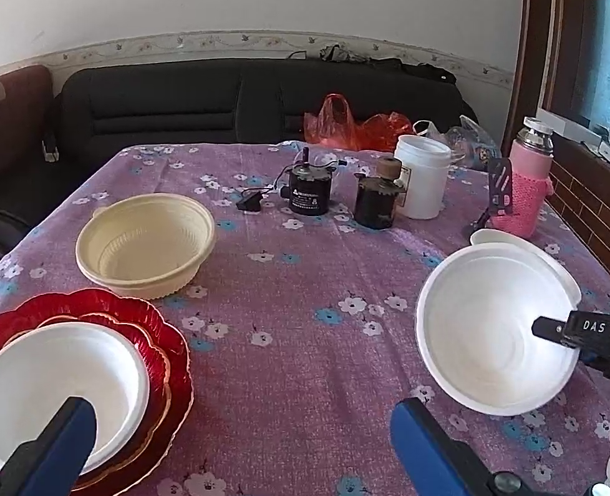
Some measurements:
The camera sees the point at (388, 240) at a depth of 0.50 m.
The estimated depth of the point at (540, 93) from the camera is 1.46 m.
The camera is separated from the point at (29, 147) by 1.36 m.
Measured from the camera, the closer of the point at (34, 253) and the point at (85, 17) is the point at (34, 253).
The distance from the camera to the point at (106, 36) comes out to 1.46 m.
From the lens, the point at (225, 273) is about 0.40 m away.
